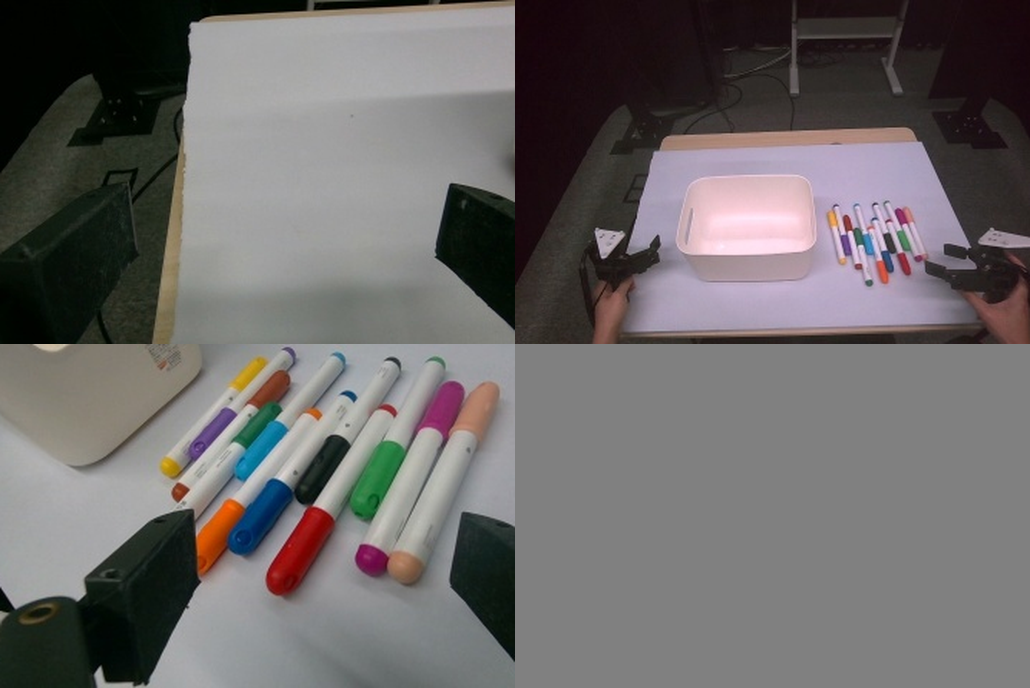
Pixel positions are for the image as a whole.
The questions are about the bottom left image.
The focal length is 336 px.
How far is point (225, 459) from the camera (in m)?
0.224
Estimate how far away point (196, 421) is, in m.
0.286
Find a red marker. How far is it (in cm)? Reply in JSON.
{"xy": [327, 513], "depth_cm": 17.5}
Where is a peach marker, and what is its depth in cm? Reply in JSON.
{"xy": [444, 482], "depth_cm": 16.9}
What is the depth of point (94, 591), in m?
0.063
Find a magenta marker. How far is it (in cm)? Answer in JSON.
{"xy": [407, 482], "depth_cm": 17.4}
